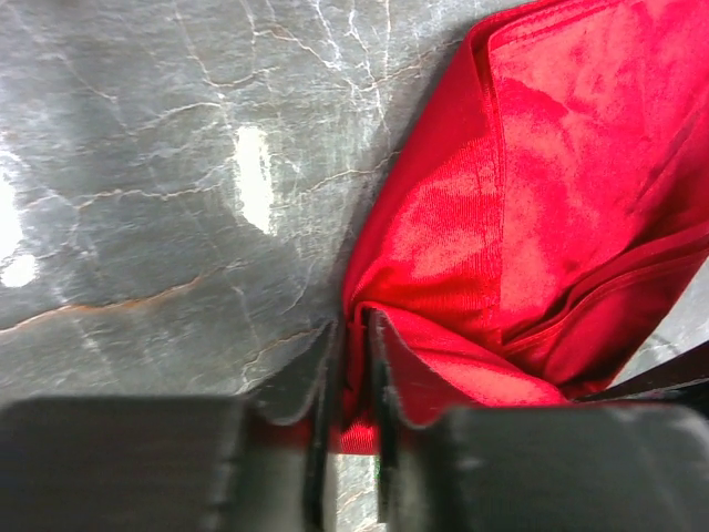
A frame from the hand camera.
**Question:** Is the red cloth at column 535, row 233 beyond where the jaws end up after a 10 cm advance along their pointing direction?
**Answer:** no

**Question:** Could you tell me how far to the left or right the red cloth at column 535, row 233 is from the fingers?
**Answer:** right: 7.9 cm

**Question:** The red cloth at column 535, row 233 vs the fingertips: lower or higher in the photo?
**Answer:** higher

